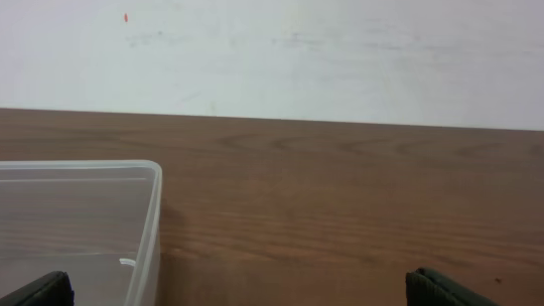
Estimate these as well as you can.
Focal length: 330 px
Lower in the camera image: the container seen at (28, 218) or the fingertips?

the fingertips

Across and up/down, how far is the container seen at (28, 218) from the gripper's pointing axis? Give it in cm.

24.3 cm to the left, 13.3 cm down

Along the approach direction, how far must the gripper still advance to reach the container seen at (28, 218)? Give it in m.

0.222 m

